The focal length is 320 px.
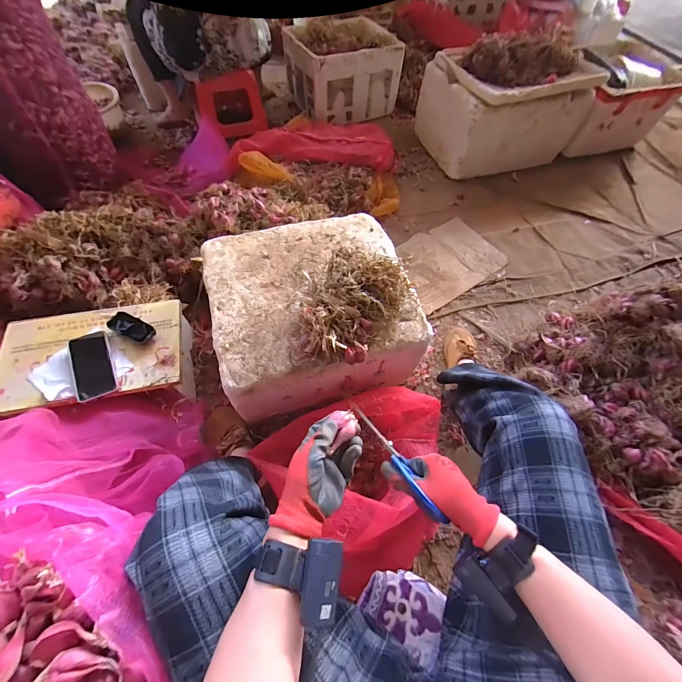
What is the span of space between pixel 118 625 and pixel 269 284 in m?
0.559

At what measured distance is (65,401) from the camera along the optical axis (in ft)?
2.177

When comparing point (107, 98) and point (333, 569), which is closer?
point (333, 569)

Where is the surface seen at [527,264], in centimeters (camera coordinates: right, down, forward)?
(73.5, -30.4, 125.0)

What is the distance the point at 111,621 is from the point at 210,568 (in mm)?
102

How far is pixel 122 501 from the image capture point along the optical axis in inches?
23.24

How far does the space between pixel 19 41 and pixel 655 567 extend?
7.094 ft

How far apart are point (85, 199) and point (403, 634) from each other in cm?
138.2

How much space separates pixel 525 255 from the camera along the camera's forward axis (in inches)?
50.36

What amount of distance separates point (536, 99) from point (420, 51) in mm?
977

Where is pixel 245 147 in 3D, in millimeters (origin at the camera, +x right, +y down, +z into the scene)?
(-372, -751, 1231)

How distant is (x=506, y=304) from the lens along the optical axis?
1.105 m

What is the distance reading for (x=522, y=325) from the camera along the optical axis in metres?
1.035

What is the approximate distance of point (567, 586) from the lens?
1.042ft

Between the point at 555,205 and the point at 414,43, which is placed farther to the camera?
the point at 414,43

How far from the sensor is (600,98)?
135.2 centimetres

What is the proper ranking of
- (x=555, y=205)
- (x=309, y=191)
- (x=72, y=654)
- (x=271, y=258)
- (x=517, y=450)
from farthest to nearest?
1. (x=555, y=205)
2. (x=309, y=191)
3. (x=271, y=258)
4. (x=517, y=450)
5. (x=72, y=654)

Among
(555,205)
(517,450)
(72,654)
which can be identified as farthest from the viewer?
(555,205)

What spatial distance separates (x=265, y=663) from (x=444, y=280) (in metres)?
1.083

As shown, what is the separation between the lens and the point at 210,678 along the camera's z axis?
0.898 ft

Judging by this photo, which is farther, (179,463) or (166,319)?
(166,319)

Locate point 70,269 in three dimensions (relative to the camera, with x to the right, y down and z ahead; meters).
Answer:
(-0.709, -0.187, 0.832)

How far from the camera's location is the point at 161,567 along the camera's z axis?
320mm
